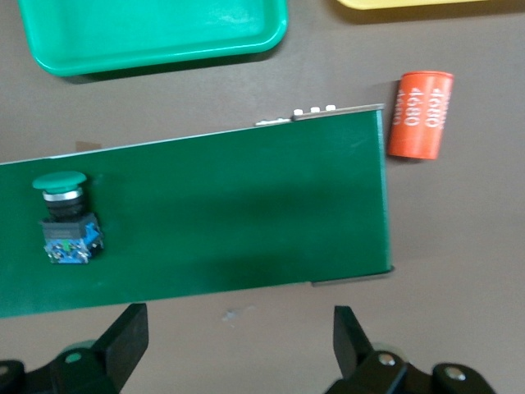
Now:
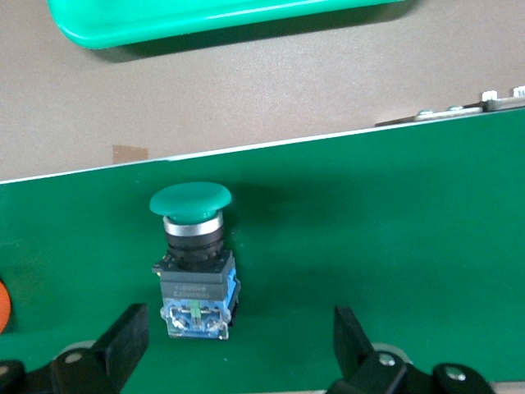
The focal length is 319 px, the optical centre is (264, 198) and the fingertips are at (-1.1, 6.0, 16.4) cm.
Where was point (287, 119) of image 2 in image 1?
[196, 124]
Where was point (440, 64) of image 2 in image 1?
[292, 89]
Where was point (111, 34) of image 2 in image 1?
[72, 67]
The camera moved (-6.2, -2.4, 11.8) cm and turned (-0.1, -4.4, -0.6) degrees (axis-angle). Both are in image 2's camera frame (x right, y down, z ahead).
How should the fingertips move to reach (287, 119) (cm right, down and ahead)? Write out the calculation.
Match in image 1: (196, 124)
Lens distortion: small
With the camera's turn undone = (196, 124) rotated by (0.1, 4.4, 0.6) degrees = (222, 124)
Parallax in x = 222 − 287 = -65 px
Pixels from centre = 222 − 264 = -42 px
Depth = (focal length × move right − pixels from centre × move ahead) ÷ parallax = (319 × (-6.2) − (-42) × 11.8) ÷ (-65) = (-1977.8 − (-495.6)) ÷ (-65) = -1482.2 ÷ (-65) = 22.8 cm
Right of the camera = (x − centre x) × depth ÷ focal length = (287 − 264) × 22.8 ÷ 319 = 1.6 cm
Down from the camera = (y − centre y) × depth ÷ focal length = (119 − 198) × 22.8 ÷ 319 = -5.6 cm
Offset = (right, down, depth) − fingertips = (1.6, -5.6, 22.8) − (-1.1, 6.0, 16.4) = (2.7, -11.6, 6.4) cm
If I closed now, would that point be between the fingertips? no
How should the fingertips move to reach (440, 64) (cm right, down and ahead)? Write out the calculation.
Match in image 1: (292, 89)
Lens distortion: small
With the camera's turn undone = (292, 89) rotated by (0.1, 4.4, 0.6) degrees = (318, 88)
Parallax in x = 318 − 440 = -122 px
Pixels from centre = 318 − 264 = 54 px
Depth = (focal length × move right − pixels from centre × move ahead) ÷ parallax = (319 × (-6.2) − 54 × 11.8) ÷ (-122) = (-1977.8 − 637.2) ÷ (-122) = -2615 ÷ (-122) = 21.4 cm
Right of the camera ≈ 11.9 cm
Down from the camera ≈ -9.2 cm
Offset = (right, down, depth) − fingertips = (11.9, -9.2, 21.4) − (-1.1, 6.0, 16.4) = (13.0, -15.2, 5.0) cm
If I closed now, would that point be between the fingertips? no
